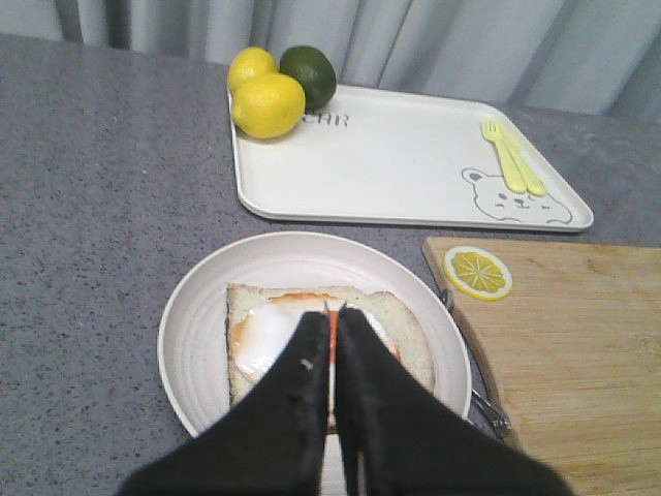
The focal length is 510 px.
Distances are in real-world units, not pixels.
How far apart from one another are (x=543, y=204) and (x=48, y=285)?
0.477 m

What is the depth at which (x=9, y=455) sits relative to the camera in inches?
10.16

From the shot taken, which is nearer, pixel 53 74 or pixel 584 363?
pixel 584 363

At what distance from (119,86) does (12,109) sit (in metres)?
0.109

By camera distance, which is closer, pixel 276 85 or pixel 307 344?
pixel 307 344

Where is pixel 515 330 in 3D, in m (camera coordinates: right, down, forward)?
(0.139, 0.079, 0.383)

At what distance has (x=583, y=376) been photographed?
1.191 ft

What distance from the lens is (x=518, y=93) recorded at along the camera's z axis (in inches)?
30.88

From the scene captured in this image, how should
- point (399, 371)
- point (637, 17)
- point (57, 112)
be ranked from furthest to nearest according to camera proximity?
point (637, 17)
point (57, 112)
point (399, 371)

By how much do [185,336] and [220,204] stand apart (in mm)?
148

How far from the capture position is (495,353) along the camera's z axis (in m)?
0.360

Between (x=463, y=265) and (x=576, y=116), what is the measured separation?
492 mm

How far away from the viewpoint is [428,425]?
0.072 meters

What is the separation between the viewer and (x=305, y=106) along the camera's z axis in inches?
21.33

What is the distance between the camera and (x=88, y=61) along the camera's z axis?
582 millimetres

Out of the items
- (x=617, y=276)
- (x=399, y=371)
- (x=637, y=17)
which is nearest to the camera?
(x=399, y=371)

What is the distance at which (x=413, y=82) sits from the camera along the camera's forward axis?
751 millimetres

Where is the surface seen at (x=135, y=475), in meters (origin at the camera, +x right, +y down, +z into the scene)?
(-0.023, 0.030, 0.061)

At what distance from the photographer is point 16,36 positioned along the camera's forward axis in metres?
0.589

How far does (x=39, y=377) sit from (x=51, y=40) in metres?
0.460

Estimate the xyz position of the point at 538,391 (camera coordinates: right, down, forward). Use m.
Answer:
(0.140, 0.112, 0.344)

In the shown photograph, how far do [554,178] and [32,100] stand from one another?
0.563 metres

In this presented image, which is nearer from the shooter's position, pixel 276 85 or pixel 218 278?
pixel 218 278
